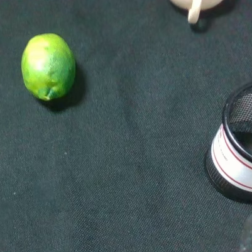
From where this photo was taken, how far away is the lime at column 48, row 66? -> Roughly 421 millimeters.
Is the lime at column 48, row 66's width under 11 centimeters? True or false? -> True.
